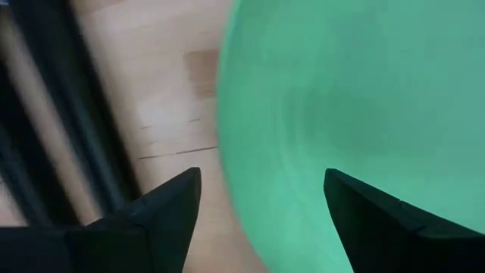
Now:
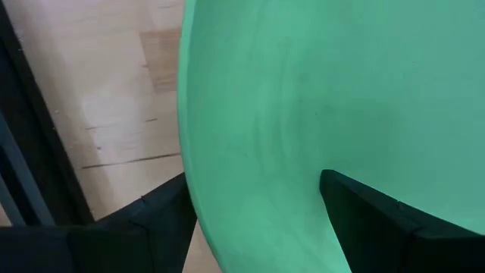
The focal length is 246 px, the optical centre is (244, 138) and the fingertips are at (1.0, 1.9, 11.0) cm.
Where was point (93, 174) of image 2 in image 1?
[147, 163]
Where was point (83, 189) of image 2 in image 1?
[138, 176]
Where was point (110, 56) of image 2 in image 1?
[162, 71]
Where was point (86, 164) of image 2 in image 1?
[141, 155]
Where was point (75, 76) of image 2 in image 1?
[135, 88]
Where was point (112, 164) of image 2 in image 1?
[161, 156]
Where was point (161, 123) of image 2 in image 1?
[201, 123]
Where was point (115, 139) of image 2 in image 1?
[165, 135]
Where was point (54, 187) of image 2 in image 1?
[119, 173]
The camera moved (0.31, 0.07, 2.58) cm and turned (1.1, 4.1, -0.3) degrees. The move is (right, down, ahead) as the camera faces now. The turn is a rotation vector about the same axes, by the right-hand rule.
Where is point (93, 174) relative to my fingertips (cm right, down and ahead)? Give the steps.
Same point in image 1: (147, 163)
Lens distortion: small
Corrected for the turn = (147, 163) rotated by (-1.1, -4.1, 0.3) degrees = (126, 168)
Parallax in x = 126 - 93 = 33 px
Pixels from centre = 126 - 244 = -118 px
Depth = (focal length × move right - pixels from centre × move ahead) / parallax = (246 × 0.31 - (-118) × 2.58) / 33 = (76.26 - (-304.44)) / 33 = 380.7 / 33 = 11.5 cm
Right of the camera = (x - centre x) × depth / focal length = (93 - 244) × 11.5 / 246 = -7.1 cm
Down from the camera = (y - centre y) × depth / focal length = (174 - 138) × 11.5 / 246 = 1.7 cm
From the fingertips = (right, down, depth) - fingertips = (-7.1, 1.7, 11.5) - (1.0, 1.9, 11.0) = (-8.1, -0.2, 0.5) cm
If I closed now, would that point be between the fingertips? no
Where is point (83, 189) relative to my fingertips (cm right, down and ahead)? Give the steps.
Same point in image 1: (138, 176)
Lens distortion: small
Corrected for the turn = (138, 176) rotated by (-1.1, -4.1, 0.3) degrees = (116, 182)
Parallax in x = 116 - 83 = 33 px
Pixels from centre = 116 - 244 = -128 px
Depth = (focal length × move right - pixels from centre × move ahead) / parallax = (246 × 0.31 - (-128) × 2.58) / 33 = (76.26 - (-330.24)) / 33 = 406.5 / 33 = 12.3 cm
Right of the camera = (x - centre x) × depth / focal length = (83 - 244) × 12.3 / 246 = -8.1 cm
Down from the camera = (y - centre y) × depth / focal length = (189 - 138) × 12.3 / 246 = 2.6 cm
From the fingertips = (right, down, depth) - fingertips = (-8.1, 2.6, 12.3) - (1.0, 1.9, 11.0) = (-9.1, 0.7, 1.3) cm
If I closed now, would that point be between the fingertips? no
